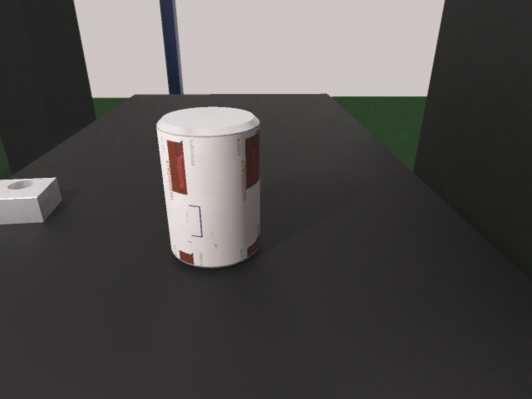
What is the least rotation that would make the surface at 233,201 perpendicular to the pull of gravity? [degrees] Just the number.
90
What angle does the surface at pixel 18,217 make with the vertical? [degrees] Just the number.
0
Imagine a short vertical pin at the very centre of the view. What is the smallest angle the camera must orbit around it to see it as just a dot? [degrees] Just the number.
64
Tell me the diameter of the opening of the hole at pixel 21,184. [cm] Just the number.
2.3
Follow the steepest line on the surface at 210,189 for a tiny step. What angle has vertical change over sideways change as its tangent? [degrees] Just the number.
90
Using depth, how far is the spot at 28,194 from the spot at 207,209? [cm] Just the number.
20.0
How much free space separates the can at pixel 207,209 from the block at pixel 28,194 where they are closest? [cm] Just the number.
13.6
